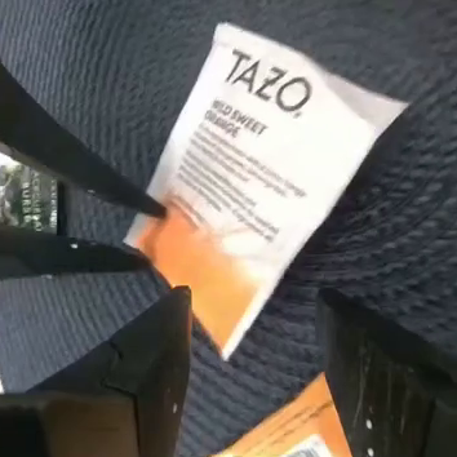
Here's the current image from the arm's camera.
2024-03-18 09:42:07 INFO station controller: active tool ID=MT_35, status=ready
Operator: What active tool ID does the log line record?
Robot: MT_35
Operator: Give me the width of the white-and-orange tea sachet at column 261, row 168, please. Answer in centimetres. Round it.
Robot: 8 centimetres
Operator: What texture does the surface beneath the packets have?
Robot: Woven, with ridged lines
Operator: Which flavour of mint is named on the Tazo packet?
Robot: None; it says Wild Sweet Orange
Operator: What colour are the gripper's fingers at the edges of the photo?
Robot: The gripper's fingers are black.
